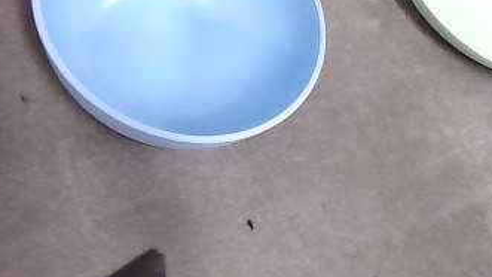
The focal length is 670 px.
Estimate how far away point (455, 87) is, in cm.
44.4
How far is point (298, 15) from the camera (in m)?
0.36
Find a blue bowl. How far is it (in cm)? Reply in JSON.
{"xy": [179, 14], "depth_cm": 36.3}
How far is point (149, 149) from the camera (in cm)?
33.8
